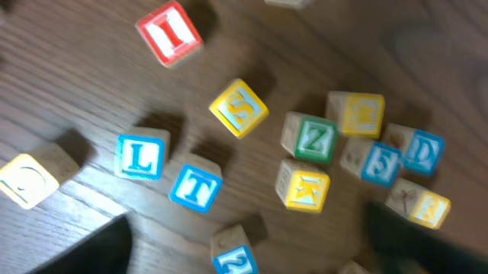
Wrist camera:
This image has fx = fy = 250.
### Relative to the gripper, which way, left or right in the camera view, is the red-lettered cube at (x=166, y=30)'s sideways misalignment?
Left

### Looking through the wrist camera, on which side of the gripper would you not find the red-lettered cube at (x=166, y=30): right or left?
Right

